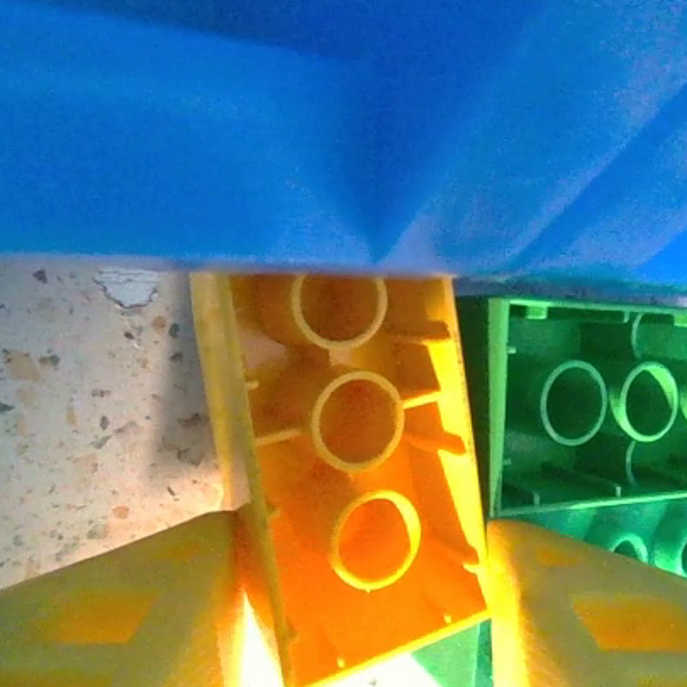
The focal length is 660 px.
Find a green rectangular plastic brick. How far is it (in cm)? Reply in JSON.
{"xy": [606, 402], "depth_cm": 10.6}
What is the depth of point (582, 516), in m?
0.104
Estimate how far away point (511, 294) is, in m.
0.104
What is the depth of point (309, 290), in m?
0.089
